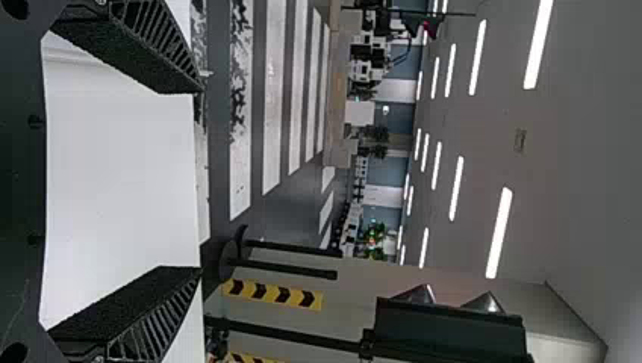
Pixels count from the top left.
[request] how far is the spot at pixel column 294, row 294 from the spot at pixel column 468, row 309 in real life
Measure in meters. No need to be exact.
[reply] I'd say 1.28 meters.
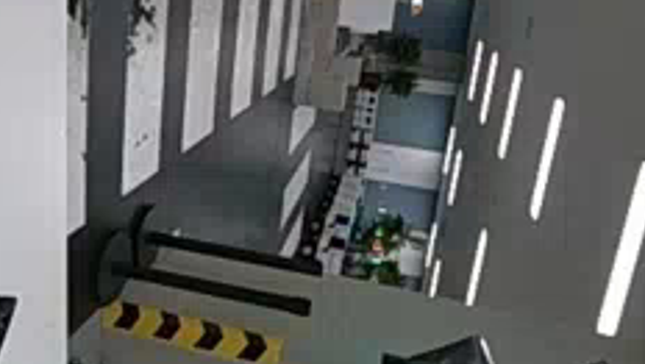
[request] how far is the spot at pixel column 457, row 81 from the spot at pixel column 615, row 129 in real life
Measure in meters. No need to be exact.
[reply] I'd say 9.75 meters.
